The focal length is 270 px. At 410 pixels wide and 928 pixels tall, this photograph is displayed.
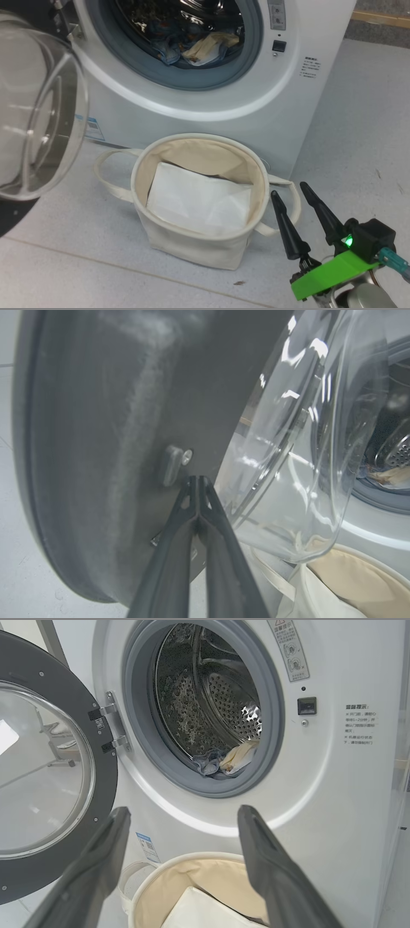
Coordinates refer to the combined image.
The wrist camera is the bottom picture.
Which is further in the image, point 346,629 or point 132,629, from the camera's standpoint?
point 132,629

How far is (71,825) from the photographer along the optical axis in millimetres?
532

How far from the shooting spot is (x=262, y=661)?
1.156 feet

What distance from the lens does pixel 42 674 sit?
0.458m

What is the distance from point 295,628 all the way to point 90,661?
401 mm

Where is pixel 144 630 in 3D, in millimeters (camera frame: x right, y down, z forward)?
(-100, -236, 433)

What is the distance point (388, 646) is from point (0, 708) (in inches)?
21.41

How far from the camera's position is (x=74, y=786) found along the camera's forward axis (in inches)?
20.68

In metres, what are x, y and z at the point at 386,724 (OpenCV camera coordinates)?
(0.193, -0.053, 0.297)

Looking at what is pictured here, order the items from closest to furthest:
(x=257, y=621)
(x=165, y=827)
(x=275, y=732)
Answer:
(x=257, y=621), (x=275, y=732), (x=165, y=827)

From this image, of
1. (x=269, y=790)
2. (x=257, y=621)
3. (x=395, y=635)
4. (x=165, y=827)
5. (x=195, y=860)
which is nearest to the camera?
(x=395, y=635)

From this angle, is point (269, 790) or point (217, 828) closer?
point (269, 790)

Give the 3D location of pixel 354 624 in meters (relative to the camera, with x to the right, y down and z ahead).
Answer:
(0.148, -0.148, 0.272)

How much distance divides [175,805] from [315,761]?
334 mm

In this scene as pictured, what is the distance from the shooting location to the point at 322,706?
0.339 metres

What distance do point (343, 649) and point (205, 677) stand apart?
0.538 meters

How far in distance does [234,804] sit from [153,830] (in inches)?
11.11

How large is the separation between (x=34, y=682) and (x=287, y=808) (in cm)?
48.4

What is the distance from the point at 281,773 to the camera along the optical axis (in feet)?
1.375

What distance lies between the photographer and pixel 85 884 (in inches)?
2.66

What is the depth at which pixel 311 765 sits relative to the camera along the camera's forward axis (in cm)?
38.2

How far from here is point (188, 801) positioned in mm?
587

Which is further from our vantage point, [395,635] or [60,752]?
[60,752]
